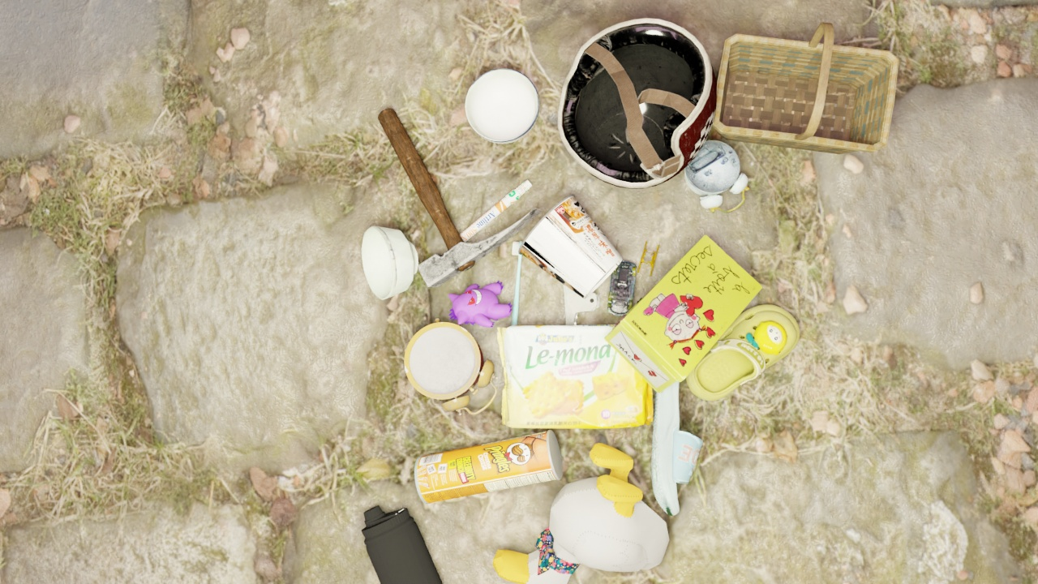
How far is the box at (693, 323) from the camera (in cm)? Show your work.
Edges: (737, 263), (634, 367)
True size across the line of sight: about 21.4 cm
Apparent size = sqrt((737 - 634)^2 + (367 - 263)^2) = 146 px
Focal length: about 740 px
Depth = focal length * true size / apparent size = 740 * 21.4 / 146 = 108.5 cm
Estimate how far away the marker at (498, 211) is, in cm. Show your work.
Edges: (462, 239), (530, 182)
True size across the line of sight: about 14.5 cm
Apparent size = sqrt((530 - 462)^2 + (239 - 182)^2) = 89 px
Depth = focal length * true size / apparent size = 740 * 14.5 / 89 = 120.6 cm
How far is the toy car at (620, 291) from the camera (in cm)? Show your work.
Edges: (624, 260), (619, 316)
True size across the line of sight: about 8.8 cm
Apparent size = sqrt((624 - 619)^2 + (316 - 260)^2) = 56 px
Depth = focal length * true size / apparent size = 740 * 8.8 / 56 = 116.3 cm
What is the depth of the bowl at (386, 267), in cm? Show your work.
Edges: (383, 226), (383, 300)
True size across the line of sight: about 11.7 cm
Apparent size = 300 - 226 = 74 px
Depth = focal length * true size / apparent size = 740 * 11.7 / 74 = 117.0 cm
